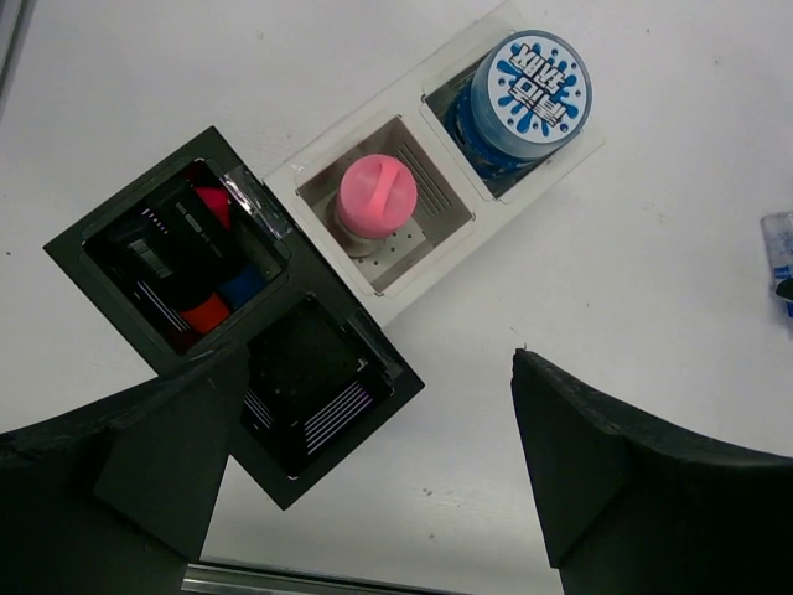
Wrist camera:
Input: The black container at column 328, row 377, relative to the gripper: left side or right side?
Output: left
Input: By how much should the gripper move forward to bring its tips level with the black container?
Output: roughly 11.4 centimetres
